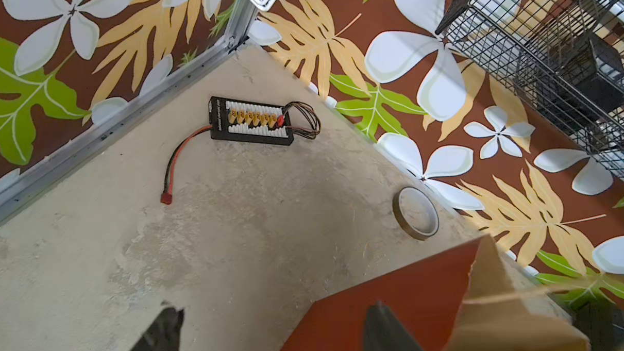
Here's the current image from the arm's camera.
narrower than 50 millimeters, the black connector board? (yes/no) no
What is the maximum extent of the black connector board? 135 millimeters
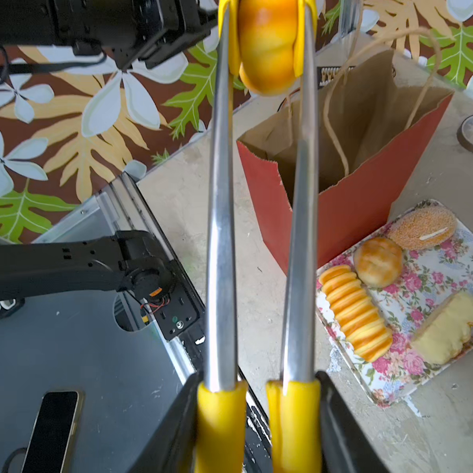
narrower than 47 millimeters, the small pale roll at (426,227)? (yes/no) no
